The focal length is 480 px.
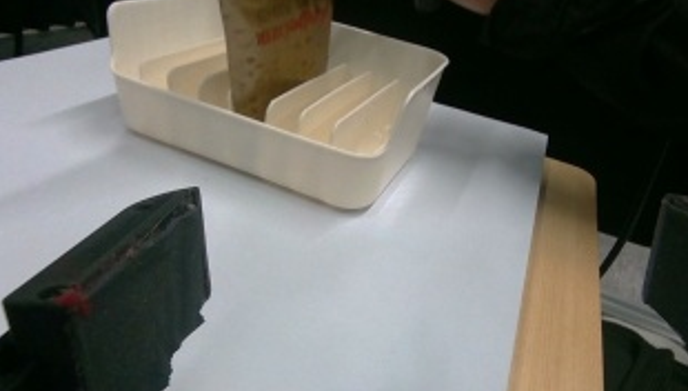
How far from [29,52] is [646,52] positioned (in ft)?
7.97

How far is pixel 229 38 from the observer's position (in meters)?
0.32

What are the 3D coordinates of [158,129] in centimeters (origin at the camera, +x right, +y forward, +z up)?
(-13.7, 36.7, 4.9)

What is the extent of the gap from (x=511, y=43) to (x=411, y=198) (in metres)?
0.14

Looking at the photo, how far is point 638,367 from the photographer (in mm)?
316

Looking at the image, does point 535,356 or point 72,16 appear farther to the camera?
point 72,16

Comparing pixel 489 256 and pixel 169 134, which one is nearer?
pixel 489 256

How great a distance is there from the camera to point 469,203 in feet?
1.23

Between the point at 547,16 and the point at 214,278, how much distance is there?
0.943ft

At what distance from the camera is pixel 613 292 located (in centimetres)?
125.3

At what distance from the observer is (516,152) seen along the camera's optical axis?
1.563 ft

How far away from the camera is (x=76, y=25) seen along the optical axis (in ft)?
7.91

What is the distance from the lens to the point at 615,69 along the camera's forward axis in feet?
1.08

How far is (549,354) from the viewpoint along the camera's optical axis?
275 millimetres

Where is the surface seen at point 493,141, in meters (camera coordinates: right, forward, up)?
(0.156, 0.489, 0.057)

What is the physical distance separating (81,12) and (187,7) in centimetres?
239.2

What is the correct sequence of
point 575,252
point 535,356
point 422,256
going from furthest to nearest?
point 575,252, point 422,256, point 535,356

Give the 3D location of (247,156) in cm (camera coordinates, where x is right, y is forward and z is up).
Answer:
(-6.7, 34.1, 2.7)

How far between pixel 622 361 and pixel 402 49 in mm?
287

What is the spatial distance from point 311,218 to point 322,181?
0.03 m

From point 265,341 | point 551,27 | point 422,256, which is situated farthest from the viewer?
point 551,27

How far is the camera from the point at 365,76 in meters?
0.40

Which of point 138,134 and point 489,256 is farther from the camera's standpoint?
point 138,134
